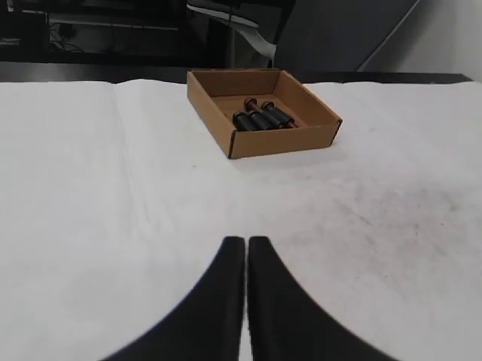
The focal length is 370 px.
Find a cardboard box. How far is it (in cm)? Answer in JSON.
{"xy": [218, 93], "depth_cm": 54.1}
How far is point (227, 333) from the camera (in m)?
0.07
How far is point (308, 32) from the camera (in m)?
1.15
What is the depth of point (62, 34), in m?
2.36
